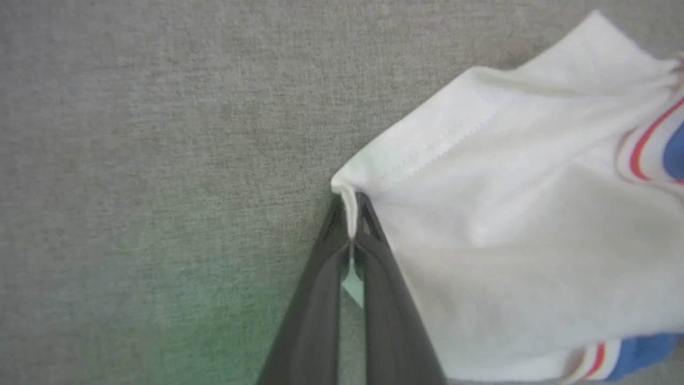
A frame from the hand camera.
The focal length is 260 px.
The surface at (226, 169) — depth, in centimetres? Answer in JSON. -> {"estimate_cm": 9.0}
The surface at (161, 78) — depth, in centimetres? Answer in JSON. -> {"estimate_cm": 8.7}
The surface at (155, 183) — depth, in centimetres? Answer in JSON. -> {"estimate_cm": 8.7}
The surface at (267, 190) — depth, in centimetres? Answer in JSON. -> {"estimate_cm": 9.2}
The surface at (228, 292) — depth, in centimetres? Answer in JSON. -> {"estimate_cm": 8.9}
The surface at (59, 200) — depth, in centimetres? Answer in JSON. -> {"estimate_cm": 8.0}
